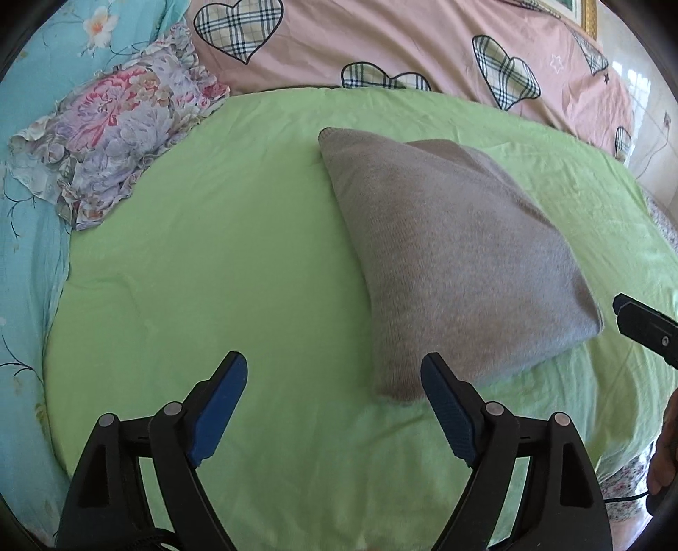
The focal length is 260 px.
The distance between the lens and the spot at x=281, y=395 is 0.174 m.
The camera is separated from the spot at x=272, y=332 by 0.203 m.
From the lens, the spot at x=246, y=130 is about 0.400 m away.
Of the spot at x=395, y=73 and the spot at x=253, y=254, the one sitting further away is the spot at x=395, y=73.
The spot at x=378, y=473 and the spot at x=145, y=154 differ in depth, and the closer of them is the spot at x=378, y=473.
